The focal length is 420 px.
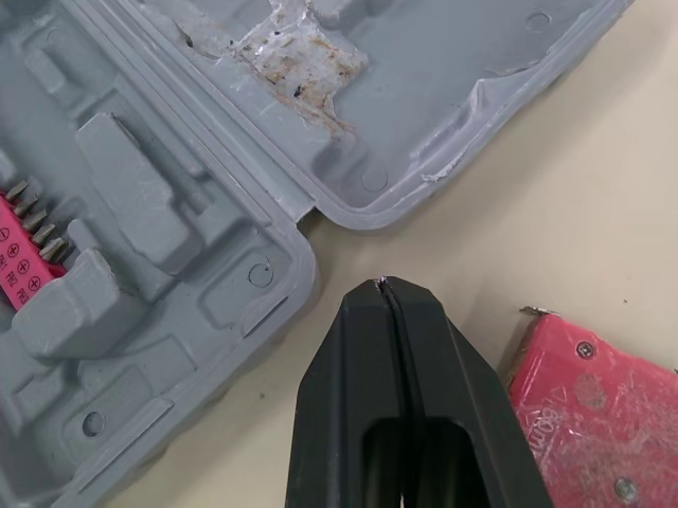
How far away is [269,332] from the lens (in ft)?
0.360

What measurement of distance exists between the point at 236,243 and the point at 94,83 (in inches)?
3.42

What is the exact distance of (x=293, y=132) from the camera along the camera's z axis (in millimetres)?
129

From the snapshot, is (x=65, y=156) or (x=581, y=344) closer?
(x=581, y=344)

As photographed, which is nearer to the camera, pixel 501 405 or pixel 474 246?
pixel 501 405

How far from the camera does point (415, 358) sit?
0.211 feet

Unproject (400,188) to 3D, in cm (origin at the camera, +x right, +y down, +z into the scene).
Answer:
(1.7, -1.8, 11.6)

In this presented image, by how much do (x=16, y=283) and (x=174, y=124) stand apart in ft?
0.238

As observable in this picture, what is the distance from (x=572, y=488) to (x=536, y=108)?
111 mm

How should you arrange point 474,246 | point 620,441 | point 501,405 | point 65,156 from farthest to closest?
point 65,156, point 474,246, point 620,441, point 501,405

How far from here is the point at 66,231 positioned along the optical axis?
5.66 inches

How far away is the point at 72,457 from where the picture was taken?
0.121 metres

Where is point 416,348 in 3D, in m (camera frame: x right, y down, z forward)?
(0.012, 0.015, 0.066)

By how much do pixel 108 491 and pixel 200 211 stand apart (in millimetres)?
84

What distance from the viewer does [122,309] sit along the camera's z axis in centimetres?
12.9

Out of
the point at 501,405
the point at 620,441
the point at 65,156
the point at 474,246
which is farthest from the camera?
the point at 65,156

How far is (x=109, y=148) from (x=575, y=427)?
0.161m

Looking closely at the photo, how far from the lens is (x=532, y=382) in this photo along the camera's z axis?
0.103m

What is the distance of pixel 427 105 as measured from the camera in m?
0.139

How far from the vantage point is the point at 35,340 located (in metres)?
0.128

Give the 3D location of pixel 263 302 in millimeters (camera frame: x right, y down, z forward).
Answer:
(-21, 13, 112)

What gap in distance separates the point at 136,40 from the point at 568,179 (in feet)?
0.489
